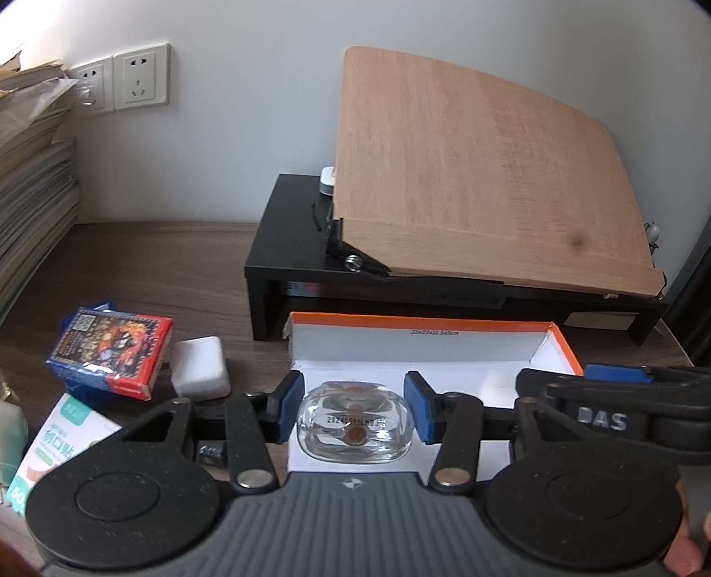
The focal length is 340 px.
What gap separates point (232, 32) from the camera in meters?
0.281

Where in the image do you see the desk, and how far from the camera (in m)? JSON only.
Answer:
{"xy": [154, 269], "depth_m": 0.324}

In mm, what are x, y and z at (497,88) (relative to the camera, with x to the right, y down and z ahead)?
(165, -237, 317)

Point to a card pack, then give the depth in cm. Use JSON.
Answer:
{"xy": [111, 350], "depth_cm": 17.6}

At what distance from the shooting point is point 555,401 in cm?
12.1

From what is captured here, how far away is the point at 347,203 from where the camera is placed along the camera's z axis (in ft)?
0.799

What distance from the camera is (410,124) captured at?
0.277 meters

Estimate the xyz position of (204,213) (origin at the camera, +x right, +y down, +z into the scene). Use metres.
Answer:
(-0.208, -0.105, 0.421)

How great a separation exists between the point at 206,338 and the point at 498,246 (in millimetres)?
229

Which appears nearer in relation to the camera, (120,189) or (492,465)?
(492,465)

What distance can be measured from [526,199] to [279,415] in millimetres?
279

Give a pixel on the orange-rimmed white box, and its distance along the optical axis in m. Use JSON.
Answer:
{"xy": [554, 350], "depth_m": 0.253}

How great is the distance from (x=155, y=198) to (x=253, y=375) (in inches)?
12.67

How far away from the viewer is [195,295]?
300 millimetres

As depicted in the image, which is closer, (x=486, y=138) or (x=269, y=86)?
(x=486, y=138)

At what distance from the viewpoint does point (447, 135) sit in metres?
0.279

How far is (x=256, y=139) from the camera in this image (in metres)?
0.367

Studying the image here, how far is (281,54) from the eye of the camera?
1.006 ft

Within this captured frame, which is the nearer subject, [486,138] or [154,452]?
[154,452]

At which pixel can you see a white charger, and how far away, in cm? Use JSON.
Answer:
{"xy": [201, 373], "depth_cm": 20.5}

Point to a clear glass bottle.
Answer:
(353, 421)

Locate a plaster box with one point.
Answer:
(59, 449)

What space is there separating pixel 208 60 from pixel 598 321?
55.8 cm
